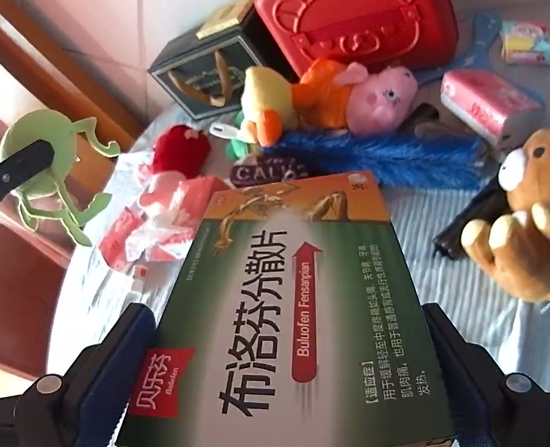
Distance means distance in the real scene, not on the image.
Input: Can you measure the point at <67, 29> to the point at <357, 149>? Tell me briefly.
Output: Roughly 0.890 meters in a straight line.
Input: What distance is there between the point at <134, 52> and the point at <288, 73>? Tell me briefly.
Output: roughly 0.475 meters
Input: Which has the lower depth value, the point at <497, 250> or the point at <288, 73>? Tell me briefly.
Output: The point at <497, 250>, I think.
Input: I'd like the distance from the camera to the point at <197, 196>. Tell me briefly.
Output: 0.540 meters from the camera.
